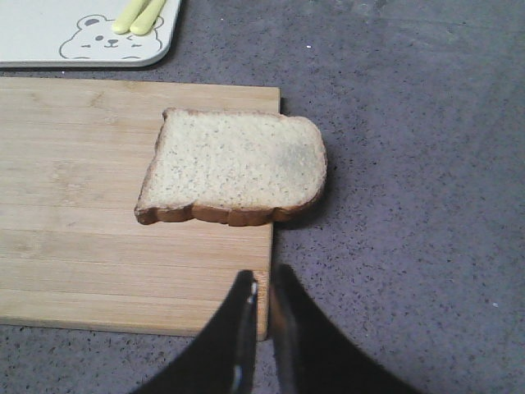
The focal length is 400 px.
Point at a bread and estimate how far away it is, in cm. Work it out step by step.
Location: (235, 168)
Edges: (149, 166), (326, 169)
Span in the image = sqrt((326 - 149)^2 + (169 - 166)^2) = 177 px
Real span ≈ 13.6 cm
Depth = focal length * real span / span in the image = 400 * 13.6 / 177 = 30.7 cm
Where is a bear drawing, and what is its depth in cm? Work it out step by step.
Location: (93, 41)
Edges: (72, 36), (158, 38)
Span in the image = sqrt((158 - 72)^2 + (38 - 36)^2) = 86 px
Real span ≈ 10.0 cm
Depth = focal length * real span / span in the image = 400 * 10.0 / 86 = 46.5 cm
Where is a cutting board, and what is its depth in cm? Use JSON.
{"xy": [83, 267], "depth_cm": 28.1}
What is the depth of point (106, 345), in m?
0.265
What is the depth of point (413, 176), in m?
0.347
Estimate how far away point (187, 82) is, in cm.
42.8
